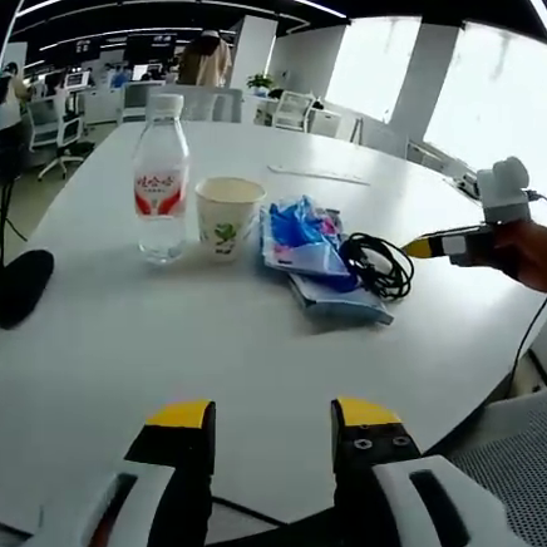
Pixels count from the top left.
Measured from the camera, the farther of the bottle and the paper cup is the paper cup.
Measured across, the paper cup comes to 5.7 centimeters.
